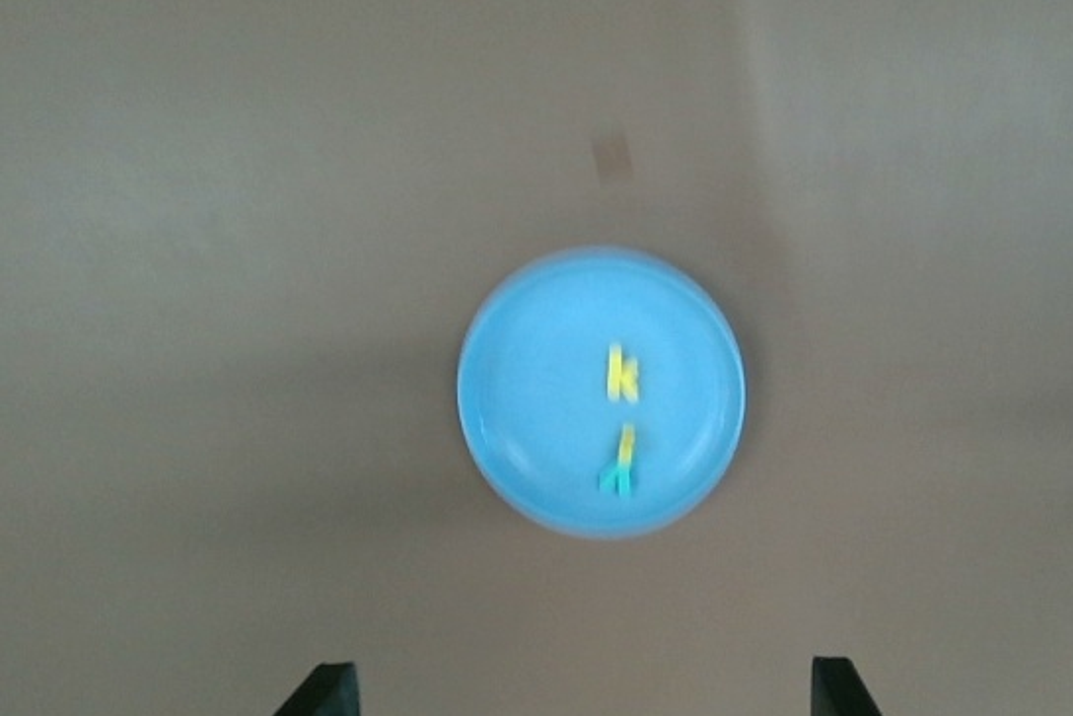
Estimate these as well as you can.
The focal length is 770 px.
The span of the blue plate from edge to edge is 8 inches.
